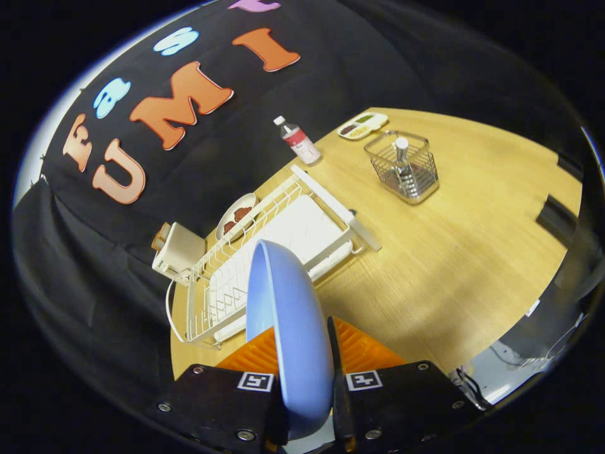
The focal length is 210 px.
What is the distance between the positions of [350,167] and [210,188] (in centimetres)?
59.3

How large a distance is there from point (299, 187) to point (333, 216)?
0.185 meters

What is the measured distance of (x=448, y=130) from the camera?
321mm

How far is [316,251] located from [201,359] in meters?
0.400

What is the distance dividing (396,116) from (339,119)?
289 millimetres

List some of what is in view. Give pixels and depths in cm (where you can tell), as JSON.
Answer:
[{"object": "wire basket", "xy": [403, 167]}, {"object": "wooden table", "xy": [454, 252], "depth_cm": 18.7}, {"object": "white dish rack", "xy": [278, 233], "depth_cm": 45.6}, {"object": "blue plate", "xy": [288, 314], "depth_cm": 9.0}]

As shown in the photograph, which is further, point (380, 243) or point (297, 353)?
point (380, 243)

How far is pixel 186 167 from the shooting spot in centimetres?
70.1

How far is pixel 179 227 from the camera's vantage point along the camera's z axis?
623 mm

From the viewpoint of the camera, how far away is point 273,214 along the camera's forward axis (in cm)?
53.6

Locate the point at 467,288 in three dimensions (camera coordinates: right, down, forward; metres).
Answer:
(0.168, 0.070, 0.151)

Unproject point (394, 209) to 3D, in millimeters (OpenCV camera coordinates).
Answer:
(142, -33, 295)

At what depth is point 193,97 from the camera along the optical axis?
52.4cm

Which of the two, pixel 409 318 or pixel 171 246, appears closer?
pixel 409 318

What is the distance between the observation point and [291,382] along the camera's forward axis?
6.0 centimetres

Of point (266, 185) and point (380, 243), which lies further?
point (266, 185)

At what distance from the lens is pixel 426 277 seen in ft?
0.634

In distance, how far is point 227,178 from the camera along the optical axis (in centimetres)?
78.3
